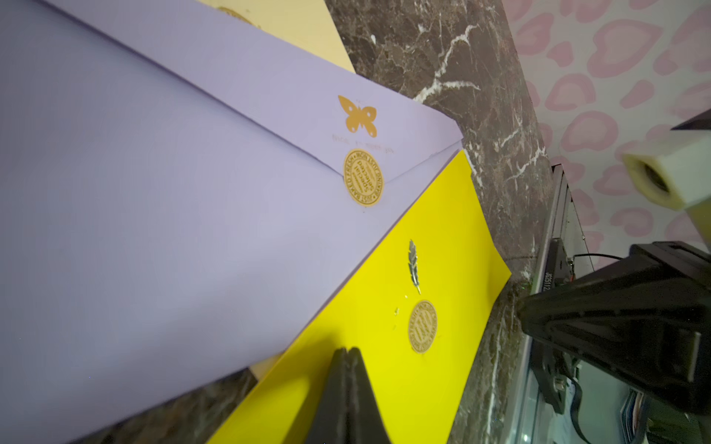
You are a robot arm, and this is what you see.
### The spot at <532, 386> further away than the gold butterfly near <358, 115>?
(A) Yes (B) No
A

### Where along the depth axis is the spot at <516, 98>, counting from the camera?
(A) 197 mm (B) 527 mm (C) 322 mm
C

### What is the range offset of the spot at <636, 207> behind the spot at <133, 108>?
(A) 380 mm (B) 196 mm
A

### Tell me: the spot at <169, 38> or the spot at <350, 86>, which is nearer the camera?
(A) the spot at <350, 86> (B) the spot at <169, 38>
B

### Tell me if the spot at <513, 161> is nearer to the camera than 670 mm.
(A) No (B) Yes
B

### Estimate how far the gold butterfly near <358, 115> lies from the spot at <133, 108> in the physical scene.
(A) 41 mm (B) 84 mm
B

### If I drew a straight line from the spot at <350, 86> to the spot at <169, 38>, how long would it be?
(A) 73 mm (B) 43 mm
A

